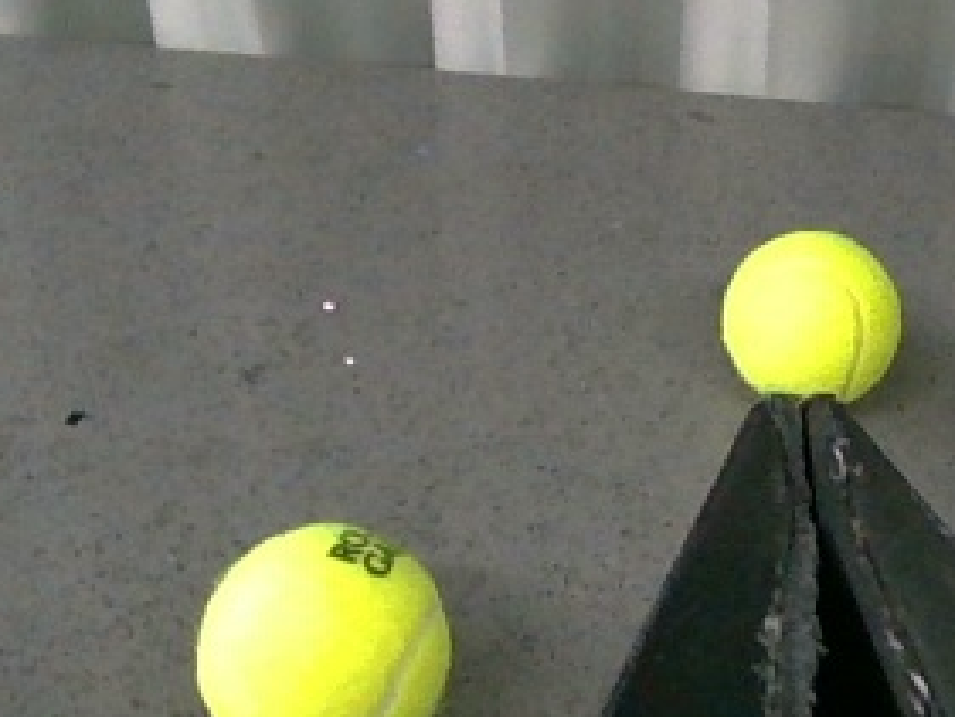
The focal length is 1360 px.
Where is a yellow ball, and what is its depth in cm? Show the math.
Location: (324, 626)
Endpoints: (211, 598), (433, 709)
Apparent size = sqrt((433 - 211)^2 + (709 - 598)^2) = 248 px
Real size ≈ 6.6 cm
Distance from the camera = focal length * real size / apparent size = 1360 * 6.6 / 248 = 36.2 cm
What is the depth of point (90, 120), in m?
0.67
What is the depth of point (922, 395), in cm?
52.9
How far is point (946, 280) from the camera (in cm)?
59.5
